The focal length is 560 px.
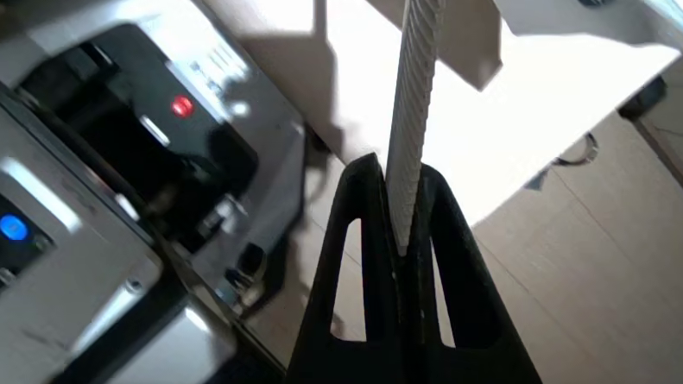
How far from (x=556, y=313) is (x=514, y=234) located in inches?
7.76

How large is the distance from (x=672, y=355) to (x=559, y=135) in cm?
115.3

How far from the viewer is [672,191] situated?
1097mm

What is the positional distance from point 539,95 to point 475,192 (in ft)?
0.175

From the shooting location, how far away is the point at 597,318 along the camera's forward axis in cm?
114.6

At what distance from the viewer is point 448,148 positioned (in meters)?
0.262

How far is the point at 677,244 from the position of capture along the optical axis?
3.678 feet

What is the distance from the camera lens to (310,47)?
0.251m

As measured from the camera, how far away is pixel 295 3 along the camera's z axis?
0.248 m

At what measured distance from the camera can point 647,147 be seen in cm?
107.8

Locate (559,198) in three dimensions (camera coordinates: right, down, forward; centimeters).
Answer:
(42.8, 1.2, 109.1)

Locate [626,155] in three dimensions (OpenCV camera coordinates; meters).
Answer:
(0.555, -0.070, 1.078)

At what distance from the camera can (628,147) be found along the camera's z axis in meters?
1.075

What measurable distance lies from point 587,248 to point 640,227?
113 millimetres

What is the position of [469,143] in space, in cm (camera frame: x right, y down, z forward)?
(6.0, -2.3, 26.1)

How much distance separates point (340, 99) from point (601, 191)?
981mm

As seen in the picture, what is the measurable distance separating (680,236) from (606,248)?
155mm

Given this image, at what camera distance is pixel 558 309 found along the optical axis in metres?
1.137
